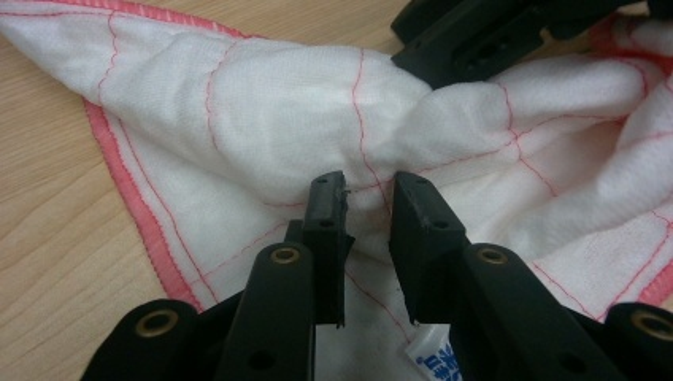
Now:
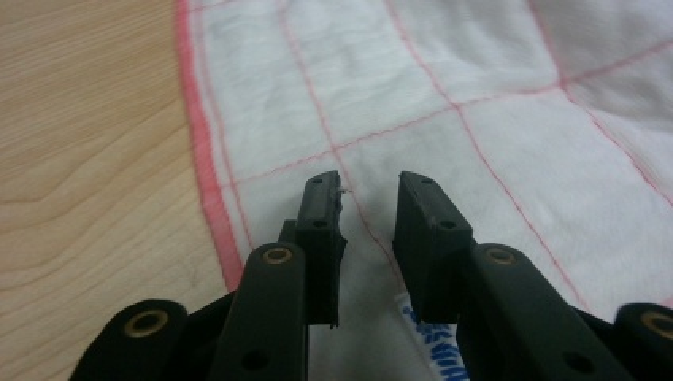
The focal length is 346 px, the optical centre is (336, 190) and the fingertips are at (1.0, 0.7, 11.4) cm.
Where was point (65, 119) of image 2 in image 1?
[18, 162]
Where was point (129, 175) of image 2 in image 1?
[82, 221]
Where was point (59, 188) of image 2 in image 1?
[8, 236]
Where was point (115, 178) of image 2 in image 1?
[67, 225]
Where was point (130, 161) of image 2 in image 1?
[85, 206]
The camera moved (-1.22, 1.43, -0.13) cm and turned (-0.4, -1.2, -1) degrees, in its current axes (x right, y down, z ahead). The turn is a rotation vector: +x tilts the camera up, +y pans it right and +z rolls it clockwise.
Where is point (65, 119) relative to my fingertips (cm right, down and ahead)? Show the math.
In image 1: (18, 162)
Lens distortion: small
With the camera's turn undone = (18, 162) rotated by (0.4, 1.2, 1) degrees = (31, 155)
Parallax in y = 155 - 119 = 36 px
Pixels from centre = 155 - 190 = -35 px
Depth = (focal length · move down - pixels from centre · move ahead) / parallax = (346 · 1.43 - (-35) · (-0.13)) / 36 = (494.78 - 4.55) / 36 = 490.23 / 36 = 13.6 cm
Right of the camera = (x - centre x) · depth / focal length = (65 - 336) · 13.6 / 346 = -10.7 cm
Down from the camera = (y - centre y) · depth / focal length = (119 - 190) · 13.6 / 346 = -2.8 cm
Offset = (right, down, depth) - fingertips = (-10.7, -2.8, 13.6) - (1.0, 0.7, 11.4) = (-11.7, -3.5, 2.2) cm
Between the fingers? no
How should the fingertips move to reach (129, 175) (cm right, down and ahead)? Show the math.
In image 1: (82, 221)
Lens distortion: small
With the camera's turn undone = (82, 221) rotated by (0.4, 1.2, 1) degrees = (93, 214)
Parallax in y = 214 - 175 = 39 px
Pixels from centre = 214 - 190 = 24 px
Depth = (focal length · move down - pixels from centre · move ahead) / parallax = (346 · 1.43 - 24 · (-0.13)) / 39 = (494.78 - (-3.12)) / 39 = 497.9 / 39 = 12.8 cm
Right of the camera = (x - centre x) · depth / focal length = (129 - 336) · 12.8 / 346 = -7.7 cm
Down from the camera = (y - centre y) · depth / focal length = (175 - 190) · 12.8 / 346 = -0.6 cm
Offset = (right, down, depth) - fingertips = (-7.7, -0.6, 12.8) - (1.0, 0.7, 11.4) = (-8.7, -1.3, 1.4) cm
Between the fingers? no
